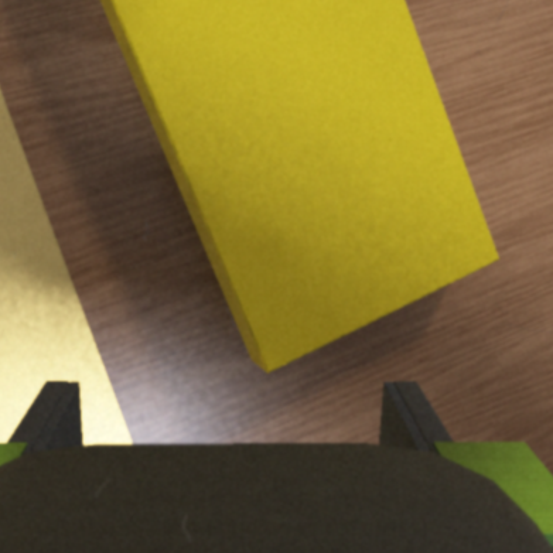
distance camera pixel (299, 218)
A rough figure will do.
20 cm

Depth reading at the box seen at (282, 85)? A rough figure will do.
20 cm

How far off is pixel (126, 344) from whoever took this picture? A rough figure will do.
21 cm

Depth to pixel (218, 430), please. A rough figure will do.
23 cm

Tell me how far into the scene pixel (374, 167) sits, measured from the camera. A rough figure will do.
21 cm

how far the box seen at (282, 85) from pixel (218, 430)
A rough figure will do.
13 cm

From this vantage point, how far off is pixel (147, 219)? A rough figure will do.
21 cm

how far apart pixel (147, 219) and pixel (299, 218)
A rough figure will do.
5 cm

